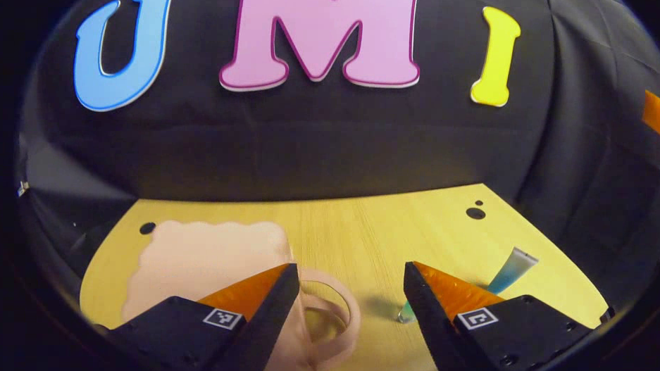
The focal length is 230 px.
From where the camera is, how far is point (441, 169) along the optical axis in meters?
0.546

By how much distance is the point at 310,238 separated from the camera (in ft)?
1.546

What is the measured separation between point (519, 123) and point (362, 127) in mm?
497

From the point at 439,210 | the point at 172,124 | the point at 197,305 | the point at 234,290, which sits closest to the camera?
the point at 197,305

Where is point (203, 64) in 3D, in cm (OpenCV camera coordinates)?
(-22.4, -22.4, 28.7)

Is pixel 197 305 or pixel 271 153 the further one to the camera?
pixel 271 153

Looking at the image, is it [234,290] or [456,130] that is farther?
[456,130]

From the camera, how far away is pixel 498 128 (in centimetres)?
46.9

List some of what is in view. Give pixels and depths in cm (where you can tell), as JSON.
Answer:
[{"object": "blue-green tint", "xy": [511, 267]}, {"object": "pale pink suitcase", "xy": [204, 258]}, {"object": "wooden table", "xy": [352, 229], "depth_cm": 49.1}]

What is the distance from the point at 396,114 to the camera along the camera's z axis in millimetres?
415

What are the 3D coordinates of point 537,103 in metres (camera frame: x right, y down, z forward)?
(0.627, -0.266, 0.422)

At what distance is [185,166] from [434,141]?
57.8 cm

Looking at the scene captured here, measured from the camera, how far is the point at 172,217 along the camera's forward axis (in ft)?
1.634

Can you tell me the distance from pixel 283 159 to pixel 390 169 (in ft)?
0.824

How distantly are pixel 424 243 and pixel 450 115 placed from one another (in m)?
0.330

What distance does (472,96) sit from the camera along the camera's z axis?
39.9 cm

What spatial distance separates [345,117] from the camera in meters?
0.409

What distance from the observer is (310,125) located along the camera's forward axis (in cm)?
41.1
